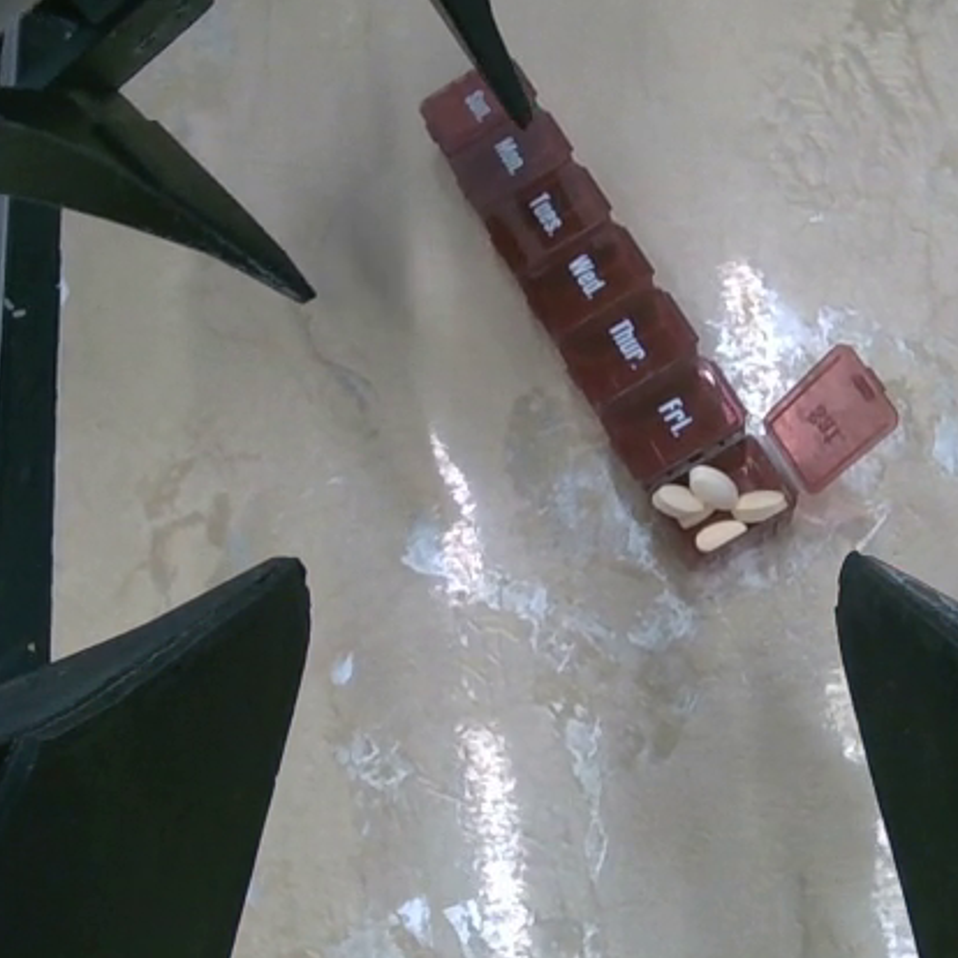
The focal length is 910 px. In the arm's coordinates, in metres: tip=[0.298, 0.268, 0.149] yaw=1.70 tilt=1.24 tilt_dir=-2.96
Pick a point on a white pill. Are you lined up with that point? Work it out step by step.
White pill: at (711, 487)
Spot straight below the gripper: (650, 680)
Error right in the picture ≈ 0.022 m
Error up in the picture ≈ 0.053 m
Picture right, in the arm's axes = (cos(yaw), sin(yaw)) = (cos(1.70), sin(1.70)) = (-0.129, 0.992)
Picture up, in the arm's axes = (-sin(yaw), cos(yaw)) = (-0.992, -0.129)
Move = error right × picture right + error up × picture up = 0.022 × (-0.129, 0.992) + 0.053 × (-0.992, -0.129) = (-0.055, 0.015) m
New position = tip + move = (0.298, 0.268) + (-0.055, 0.015) = (0.243, 0.283) m
Distance to move = √((-0.055)² + 0.015²) = 0.057 m
Lined up (within 0.02 m)? 0.057 ≥ 0.02, so no
